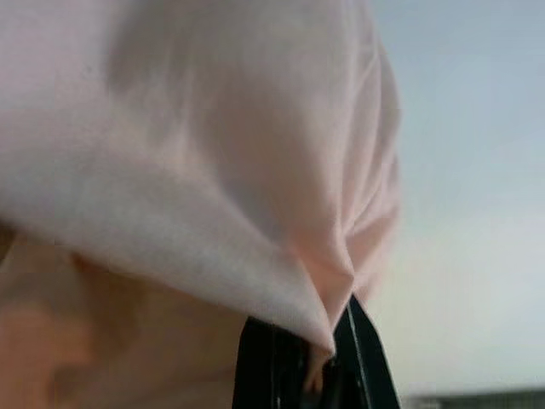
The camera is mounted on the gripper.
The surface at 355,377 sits 71 millimeters from the camera.
